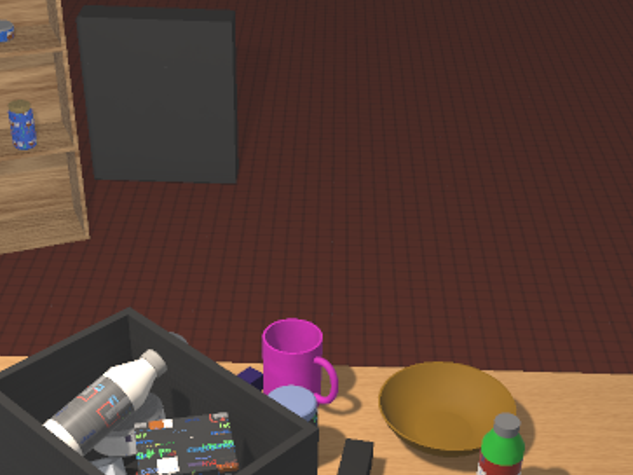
Prompt: i need the depth for the point at column 293, row 379
[metres]
Response: Maybe 1.35 metres.

Prompt: i need the depth for the box at pixel column 183, row 460
[metres]
Response: Maybe 1.03 metres.

Prompt: i need the depth for the point at column 391, row 406
[metres]
Response: Maybe 1.37 metres.

Prompt: i need the depth for the point at column 21, row 353
[metres]
Response: Maybe 2.62 metres.

Prompt: i need the depth for the point at column 372, row 454
[metres]
Response: Maybe 1.29 metres.

Prompt: i need the depth for the point at column 220, row 407
[metres]
Response: Maybe 1.13 metres.

Prompt: Guess how far the point at column 265, row 379 is from the lens. [metres]
Response: Estimated at 1.38 metres.

